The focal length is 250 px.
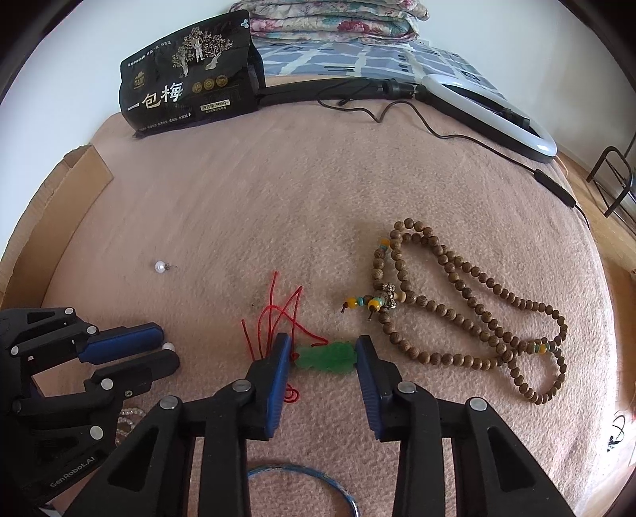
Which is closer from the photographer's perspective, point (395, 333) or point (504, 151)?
point (395, 333)

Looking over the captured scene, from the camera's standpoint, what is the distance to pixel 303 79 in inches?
11.71

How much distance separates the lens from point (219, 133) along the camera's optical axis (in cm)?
23.2

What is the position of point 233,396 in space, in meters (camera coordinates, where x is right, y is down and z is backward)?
(-0.029, 0.040, -0.071)

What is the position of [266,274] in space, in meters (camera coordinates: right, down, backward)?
(-0.032, -0.001, -0.142)

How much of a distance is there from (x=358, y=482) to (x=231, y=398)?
3.17 inches

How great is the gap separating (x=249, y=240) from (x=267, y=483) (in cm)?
14.7

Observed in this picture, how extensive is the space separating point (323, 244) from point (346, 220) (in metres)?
0.024

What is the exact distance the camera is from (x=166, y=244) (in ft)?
0.521

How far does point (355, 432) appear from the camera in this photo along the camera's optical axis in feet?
0.331

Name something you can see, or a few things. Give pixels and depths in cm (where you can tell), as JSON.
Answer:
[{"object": "green jade pendant", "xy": [327, 357], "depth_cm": 11.5}, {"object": "red cord", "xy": [278, 314]}, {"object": "ring light", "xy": [489, 111]}, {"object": "black printed bag", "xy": [187, 96], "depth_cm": 22.6}, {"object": "wooden bead necklace", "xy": [469, 314]}]

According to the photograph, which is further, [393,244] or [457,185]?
[457,185]

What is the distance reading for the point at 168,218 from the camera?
6.76 inches

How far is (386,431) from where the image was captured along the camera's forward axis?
64 millimetres

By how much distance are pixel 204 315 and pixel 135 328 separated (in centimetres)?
4.7

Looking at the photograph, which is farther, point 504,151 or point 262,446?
point 504,151

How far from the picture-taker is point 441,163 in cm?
18.8

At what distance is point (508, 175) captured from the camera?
18.6cm
